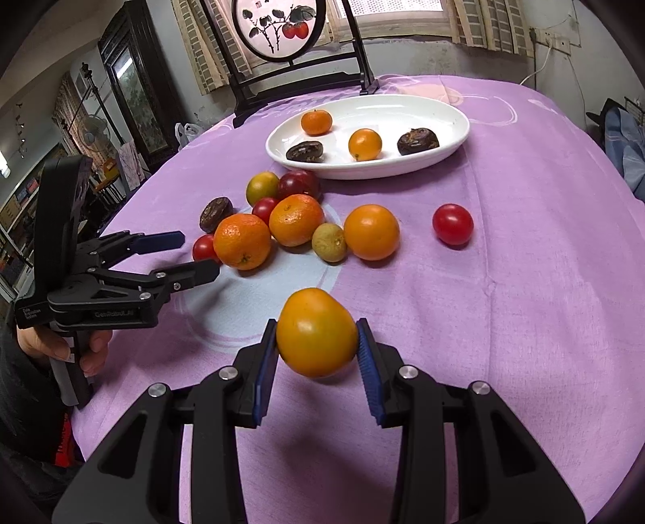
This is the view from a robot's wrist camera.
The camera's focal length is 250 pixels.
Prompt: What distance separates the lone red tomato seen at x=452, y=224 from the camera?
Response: 5.7 in

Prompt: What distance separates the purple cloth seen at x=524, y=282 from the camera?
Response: 4.6 in

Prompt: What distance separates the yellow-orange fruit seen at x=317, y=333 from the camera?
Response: 3.8 in

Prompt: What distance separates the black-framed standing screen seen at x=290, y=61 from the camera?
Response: 17.1 in

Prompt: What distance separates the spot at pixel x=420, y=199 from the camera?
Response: 7.7 in

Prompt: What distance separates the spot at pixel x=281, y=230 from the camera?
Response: 7.0 in

